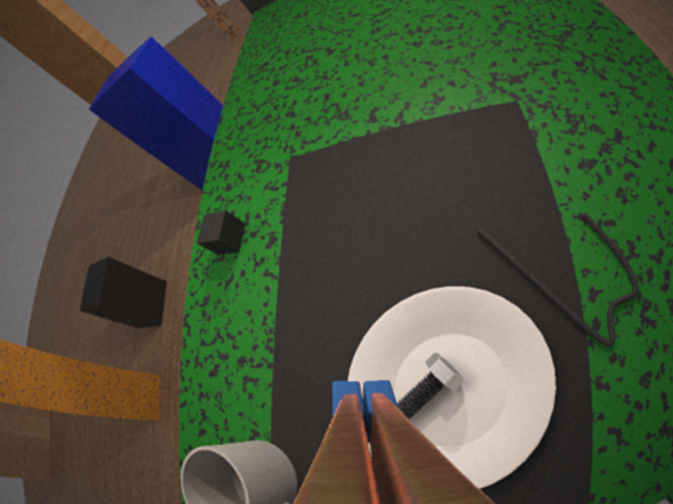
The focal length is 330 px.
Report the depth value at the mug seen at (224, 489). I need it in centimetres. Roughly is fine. It's roughly 29 centimeters from the lens.
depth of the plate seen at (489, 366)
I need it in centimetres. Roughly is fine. Looks like 25 centimeters.
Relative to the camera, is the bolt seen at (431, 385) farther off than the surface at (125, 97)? No
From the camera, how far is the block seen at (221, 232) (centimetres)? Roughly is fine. I'd say 40 centimeters.
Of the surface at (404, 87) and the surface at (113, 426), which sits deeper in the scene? My answer is the surface at (113, 426).
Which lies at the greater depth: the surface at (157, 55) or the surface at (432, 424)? The surface at (157, 55) is the more distant one.
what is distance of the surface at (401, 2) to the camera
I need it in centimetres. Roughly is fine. It's 51 centimeters away.
